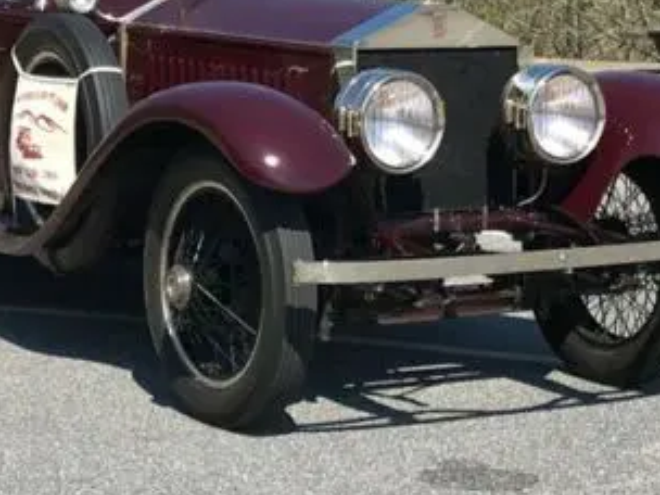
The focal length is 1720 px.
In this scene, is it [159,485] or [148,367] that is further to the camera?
[148,367]

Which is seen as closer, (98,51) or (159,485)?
(159,485)

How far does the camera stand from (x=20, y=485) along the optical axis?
14.9 feet

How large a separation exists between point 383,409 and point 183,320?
2.28 feet

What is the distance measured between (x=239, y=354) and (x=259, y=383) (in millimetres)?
262

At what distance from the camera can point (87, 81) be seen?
230 inches

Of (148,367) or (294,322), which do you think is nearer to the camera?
(294,322)

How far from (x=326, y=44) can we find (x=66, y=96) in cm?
106

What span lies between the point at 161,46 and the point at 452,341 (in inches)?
62.8

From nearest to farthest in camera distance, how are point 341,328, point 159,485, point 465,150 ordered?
point 159,485
point 465,150
point 341,328

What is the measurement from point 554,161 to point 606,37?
16.9 m

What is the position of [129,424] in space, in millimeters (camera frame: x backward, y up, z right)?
(-5188, -532, -604)

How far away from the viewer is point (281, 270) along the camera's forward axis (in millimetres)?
4872

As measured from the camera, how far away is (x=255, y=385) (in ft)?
16.3

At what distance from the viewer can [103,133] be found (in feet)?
18.9

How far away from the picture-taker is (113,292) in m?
7.20

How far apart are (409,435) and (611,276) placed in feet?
3.29

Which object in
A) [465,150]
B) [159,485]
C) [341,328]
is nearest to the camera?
[159,485]

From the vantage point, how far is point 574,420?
5441mm

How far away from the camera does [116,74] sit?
5.87 metres

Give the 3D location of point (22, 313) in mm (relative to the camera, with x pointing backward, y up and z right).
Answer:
(-6731, -260, -1205)

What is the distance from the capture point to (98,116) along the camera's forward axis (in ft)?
18.9

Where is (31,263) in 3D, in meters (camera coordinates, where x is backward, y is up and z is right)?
(-7.77, -0.07, -1.35)
